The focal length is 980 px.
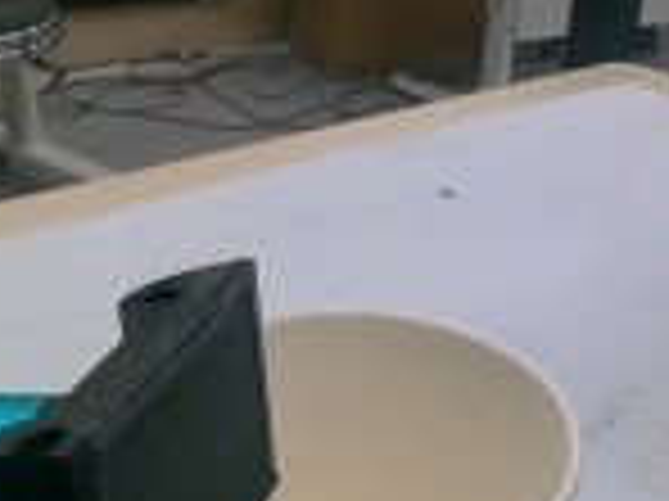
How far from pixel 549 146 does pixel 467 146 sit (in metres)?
0.049

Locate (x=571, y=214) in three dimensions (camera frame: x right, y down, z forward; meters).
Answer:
(0.118, -0.018, 0.477)

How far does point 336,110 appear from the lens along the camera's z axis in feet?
8.297

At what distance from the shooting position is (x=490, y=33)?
2.338m

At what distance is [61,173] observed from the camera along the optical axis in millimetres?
1936

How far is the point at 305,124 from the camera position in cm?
242.9

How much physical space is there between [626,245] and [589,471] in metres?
0.175

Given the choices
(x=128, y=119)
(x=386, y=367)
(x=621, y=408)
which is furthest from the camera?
(x=128, y=119)

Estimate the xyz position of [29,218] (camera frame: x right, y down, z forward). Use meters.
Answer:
(-0.128, -0.013, 0.457)

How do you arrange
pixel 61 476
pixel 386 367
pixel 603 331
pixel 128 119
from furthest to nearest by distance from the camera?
pixel 128 119 > pixel 603 331 > pixel 386 367 > pixel 61 476

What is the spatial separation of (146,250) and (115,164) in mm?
1764

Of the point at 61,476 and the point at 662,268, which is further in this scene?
the point at 662,268

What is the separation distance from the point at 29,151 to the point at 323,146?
1.554m

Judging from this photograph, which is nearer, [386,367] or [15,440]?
[15,440]

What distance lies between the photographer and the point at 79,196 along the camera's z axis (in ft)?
1.563

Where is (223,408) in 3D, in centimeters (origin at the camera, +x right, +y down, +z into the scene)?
(-1.0, 1.5, 9.5)

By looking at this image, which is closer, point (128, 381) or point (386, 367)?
point (128, 381)

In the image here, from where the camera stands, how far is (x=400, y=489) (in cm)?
19.2

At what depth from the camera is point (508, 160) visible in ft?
1.774

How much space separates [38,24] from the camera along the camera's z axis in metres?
1.239

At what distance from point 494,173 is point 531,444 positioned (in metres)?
0.359

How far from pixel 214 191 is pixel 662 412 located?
24.3 centimetres

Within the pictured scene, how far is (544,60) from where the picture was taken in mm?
2553
